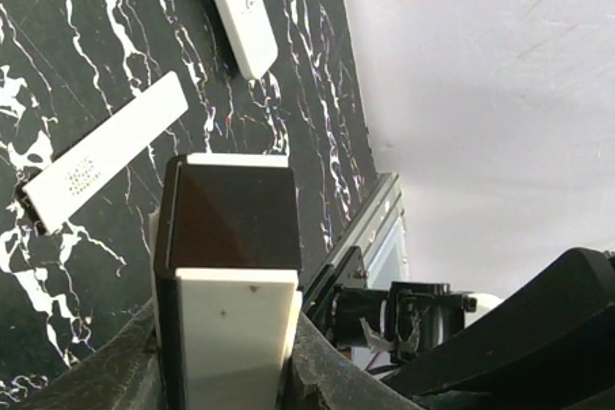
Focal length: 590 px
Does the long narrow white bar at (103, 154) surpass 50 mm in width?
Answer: No.
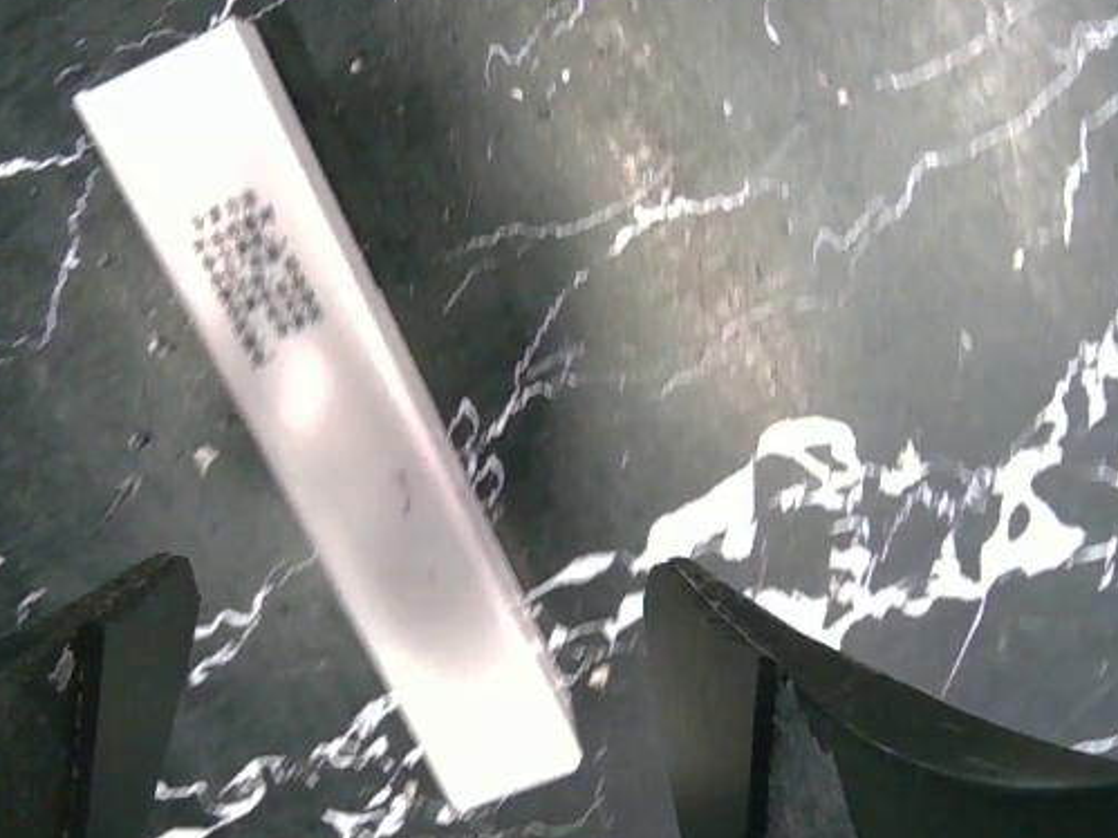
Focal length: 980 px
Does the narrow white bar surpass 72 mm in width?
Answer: No.
